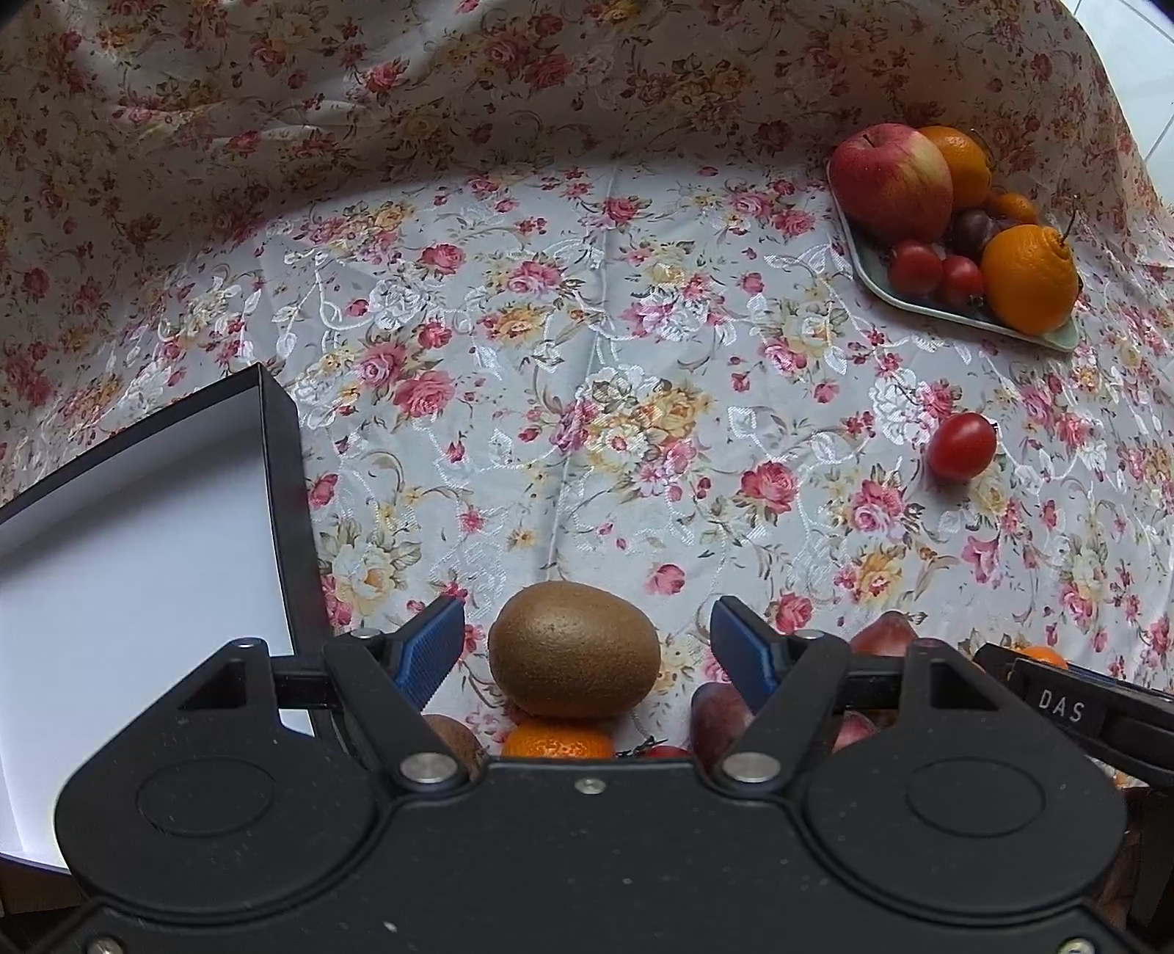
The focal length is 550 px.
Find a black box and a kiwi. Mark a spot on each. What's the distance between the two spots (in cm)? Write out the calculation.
Black box: pixel (283, 470), depth ≈ 20.2 cm
Kiwi: pixel (574, 648), depth ≈ 16.1 cm
Difference across the image ≈ 13.4 cm
Depth difference = 20.2 − 16.1 = 4.1 cm
Straight-line distance = √(difference across the image² + depth difference²) = √(13.4² + 4.1²) = 14.0 cm
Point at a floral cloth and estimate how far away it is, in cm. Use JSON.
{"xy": [588, 382], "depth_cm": 24.3}
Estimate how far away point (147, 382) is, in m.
0.26
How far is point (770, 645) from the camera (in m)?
0.10
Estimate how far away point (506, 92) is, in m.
0.28
